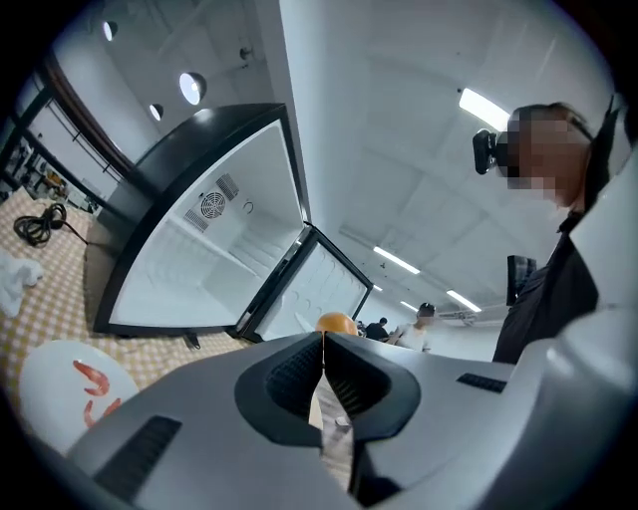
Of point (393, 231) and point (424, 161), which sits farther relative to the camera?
point (393, 231)

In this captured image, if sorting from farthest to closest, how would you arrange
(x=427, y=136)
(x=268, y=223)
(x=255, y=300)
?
(x=427, y=136)
(x=268, y=223)
(x=255, y=300)

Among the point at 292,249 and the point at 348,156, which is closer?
the point at 292,249

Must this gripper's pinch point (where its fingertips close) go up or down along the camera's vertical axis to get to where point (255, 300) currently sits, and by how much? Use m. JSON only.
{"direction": "down", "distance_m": 0.096}

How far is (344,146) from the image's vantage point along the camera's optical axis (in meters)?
2.065

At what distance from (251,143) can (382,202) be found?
342.5cm

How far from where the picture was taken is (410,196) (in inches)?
104.76

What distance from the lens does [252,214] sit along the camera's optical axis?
1.807ft

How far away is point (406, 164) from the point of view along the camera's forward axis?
7.234 feet

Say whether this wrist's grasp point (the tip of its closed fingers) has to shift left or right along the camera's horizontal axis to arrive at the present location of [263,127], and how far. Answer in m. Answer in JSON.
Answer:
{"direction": "left", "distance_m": 0.103}

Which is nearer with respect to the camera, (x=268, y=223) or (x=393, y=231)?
(x=268, y=223)

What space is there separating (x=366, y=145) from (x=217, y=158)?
2.999 meters

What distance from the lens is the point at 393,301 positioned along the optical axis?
548.0 cm

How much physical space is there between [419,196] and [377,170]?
97.2 centimetres

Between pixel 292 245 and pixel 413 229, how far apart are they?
3625mm

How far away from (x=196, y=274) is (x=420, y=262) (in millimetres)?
4860

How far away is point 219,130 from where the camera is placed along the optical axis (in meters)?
0.167

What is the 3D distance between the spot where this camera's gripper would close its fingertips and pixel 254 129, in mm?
288

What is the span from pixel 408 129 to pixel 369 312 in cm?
528.2

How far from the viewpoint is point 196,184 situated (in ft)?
0.524

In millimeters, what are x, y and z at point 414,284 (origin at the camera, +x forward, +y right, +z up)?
(5041, 3461, -1073)

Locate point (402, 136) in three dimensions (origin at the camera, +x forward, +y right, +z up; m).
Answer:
(1.846, 1.283, 1.889)

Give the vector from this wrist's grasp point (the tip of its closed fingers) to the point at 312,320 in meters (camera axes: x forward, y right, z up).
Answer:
(0.439, -0.042, -0.195)

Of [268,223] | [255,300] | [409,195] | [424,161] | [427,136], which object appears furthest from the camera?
[409,195]

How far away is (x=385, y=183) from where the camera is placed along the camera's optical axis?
108.56 inches

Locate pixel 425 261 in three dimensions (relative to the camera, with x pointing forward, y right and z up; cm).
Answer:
(381.8, 297.9, -16.6)

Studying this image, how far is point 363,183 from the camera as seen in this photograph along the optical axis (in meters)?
3.045
